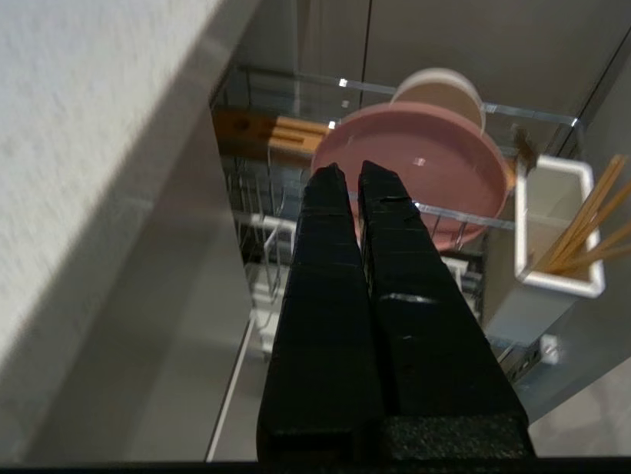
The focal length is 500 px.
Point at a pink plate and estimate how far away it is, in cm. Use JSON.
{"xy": [415, 138], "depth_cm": 48.9}
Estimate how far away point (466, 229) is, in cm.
53.5
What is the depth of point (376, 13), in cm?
65.2
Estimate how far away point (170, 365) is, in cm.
35.7
